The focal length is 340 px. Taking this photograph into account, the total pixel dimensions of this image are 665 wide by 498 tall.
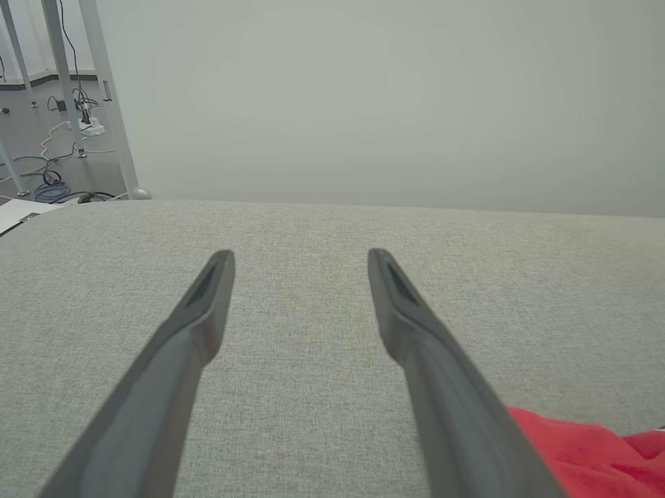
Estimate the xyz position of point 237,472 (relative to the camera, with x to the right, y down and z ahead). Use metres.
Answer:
(-0.053, 0.124, 0.182)

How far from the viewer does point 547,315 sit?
30.4 centimetres

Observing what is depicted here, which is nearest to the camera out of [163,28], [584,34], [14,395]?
[14,395]

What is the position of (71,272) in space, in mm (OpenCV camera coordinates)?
(-246, 23, 286)

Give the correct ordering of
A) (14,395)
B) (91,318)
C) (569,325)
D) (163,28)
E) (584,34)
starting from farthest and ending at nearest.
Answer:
1. (584,34)
2. (163,28)
3. (569,325)
4. (91,318)
5. (14,395)

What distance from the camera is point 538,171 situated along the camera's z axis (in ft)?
2.216

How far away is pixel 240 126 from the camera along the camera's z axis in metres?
0.588

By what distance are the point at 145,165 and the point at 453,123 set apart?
0.587 meters

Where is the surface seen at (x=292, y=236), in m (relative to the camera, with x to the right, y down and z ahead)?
(-0.044, -0.014, 0.363)

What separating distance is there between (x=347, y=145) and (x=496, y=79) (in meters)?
0.259

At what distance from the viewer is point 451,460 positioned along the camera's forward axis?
5.9cm

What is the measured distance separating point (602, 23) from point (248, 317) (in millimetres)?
667

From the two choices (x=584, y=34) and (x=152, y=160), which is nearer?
(x=584, y=34)

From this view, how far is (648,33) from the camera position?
536 millimetres

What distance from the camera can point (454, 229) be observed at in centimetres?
41.5

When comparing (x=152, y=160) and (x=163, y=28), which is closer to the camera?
(x=163, y=28)

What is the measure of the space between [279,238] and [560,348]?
0.843 feet

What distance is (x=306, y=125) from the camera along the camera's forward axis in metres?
0.594

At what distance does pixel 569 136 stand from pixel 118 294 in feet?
2.443

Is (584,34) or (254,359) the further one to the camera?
(584,34)

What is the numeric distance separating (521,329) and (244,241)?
0.259m

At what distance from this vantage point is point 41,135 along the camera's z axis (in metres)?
1.481

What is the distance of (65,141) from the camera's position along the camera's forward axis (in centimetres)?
142.9
